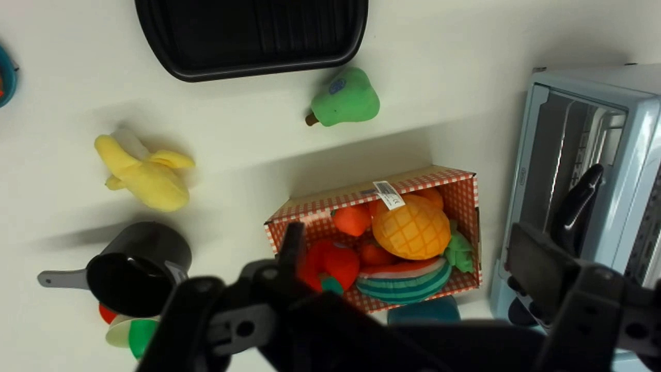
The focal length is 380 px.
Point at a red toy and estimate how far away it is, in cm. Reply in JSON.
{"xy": [331, 260], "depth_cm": 52.5}
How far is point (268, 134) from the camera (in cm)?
51.6
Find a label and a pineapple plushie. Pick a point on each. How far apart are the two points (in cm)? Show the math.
Label: pixel (386, 191), depth ~ 44.3 cm
Pineapple plushie: pixel (409, 228), depth ~ 44.6 cm
Difference in the image plane ~ 5.1 cm
Depth difference = 44.6 - 44.3 = 0.3 cm
Straight-line distance = sqrt(difference in the image plane**2 + depth difference**2) = sqrt(5.1**2 + 0.3**2) = 5.1 cm
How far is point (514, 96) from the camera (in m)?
0.532
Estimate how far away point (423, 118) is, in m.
0.530
